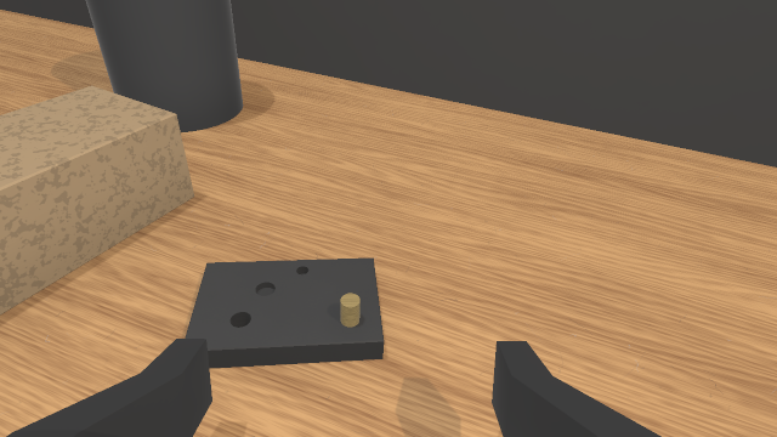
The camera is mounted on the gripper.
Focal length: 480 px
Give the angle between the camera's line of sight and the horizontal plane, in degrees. 36
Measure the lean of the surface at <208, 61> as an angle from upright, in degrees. 0
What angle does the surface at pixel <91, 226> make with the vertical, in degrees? 0
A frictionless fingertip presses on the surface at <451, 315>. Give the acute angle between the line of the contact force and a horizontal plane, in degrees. 90
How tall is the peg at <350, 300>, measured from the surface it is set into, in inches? 0.5
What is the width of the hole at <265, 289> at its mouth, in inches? 0.3
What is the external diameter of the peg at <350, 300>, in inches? 0.3
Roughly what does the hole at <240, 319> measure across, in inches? 0.3
